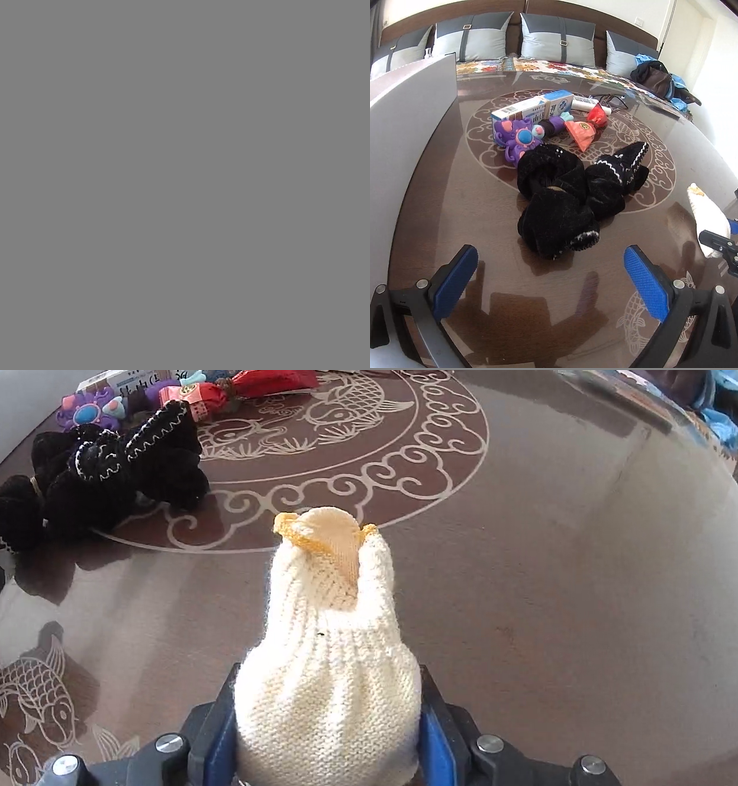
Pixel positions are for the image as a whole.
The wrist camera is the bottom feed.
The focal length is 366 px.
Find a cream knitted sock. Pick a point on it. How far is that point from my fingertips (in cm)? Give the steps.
Where the fingertips would meet: at (329, 679), depth ≈ 12.9 cm
Cream knitted sock: at (326, 683), depth ≈ 9.1 cm
Forward = object depth − fingertip depth = 9.1 − 12.9 = -3.8 cm
Right of the fingertips ≈ -0.1 cm
Down from the fingertips ≈ -1.0 cm
Straight-line distance = √(forward² + right² + down²) = √((-3.8)² + (-0.1)² + (-1.0)²) = 3.9 cm
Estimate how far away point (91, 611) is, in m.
0.15
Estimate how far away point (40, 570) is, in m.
0.16
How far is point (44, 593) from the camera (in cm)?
15.6
